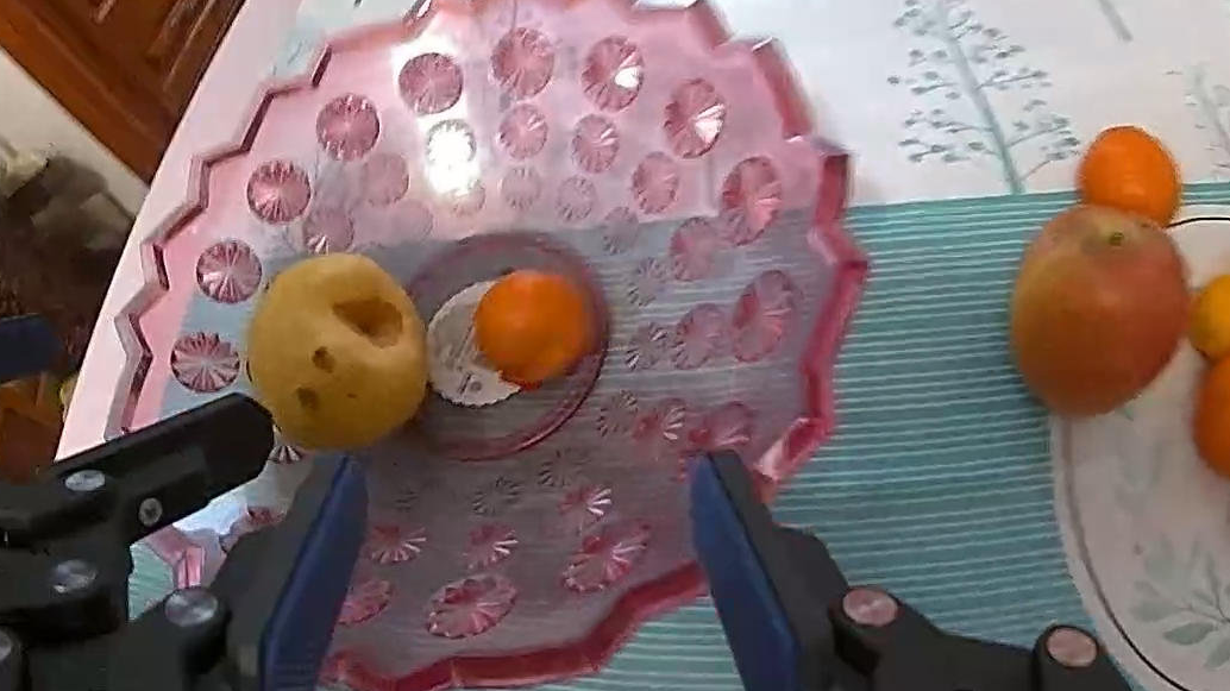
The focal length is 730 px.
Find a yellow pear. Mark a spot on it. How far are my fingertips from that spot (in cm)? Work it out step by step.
Where the fingertips would meet: at (533, 475), depth ≈ 12.9 cm
Yellow pear: at (341, 350), depth ≈ 23.4 cm
Ahead = object depth - fingertip depth = 23.4 - 12.9 = 10.5 cm
Right of the fingertips ≈ -6.2 cm
Down from the fingertips ≈ -1.2 cm
Distance = sqrt(ahead^2 + right^2 + down^2) = sqrt(10.5^2 + (-6.2)^2 + (-1.2)^2) = 12.3 cm
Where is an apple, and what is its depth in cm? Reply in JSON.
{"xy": [1099, 314], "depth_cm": 16.4}
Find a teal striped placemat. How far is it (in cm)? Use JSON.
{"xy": [942, 290], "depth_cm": 23.6}
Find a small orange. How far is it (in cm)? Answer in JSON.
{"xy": [534, 326], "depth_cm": 25.2}
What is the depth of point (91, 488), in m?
0.099
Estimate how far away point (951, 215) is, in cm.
24.8
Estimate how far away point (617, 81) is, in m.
0.279
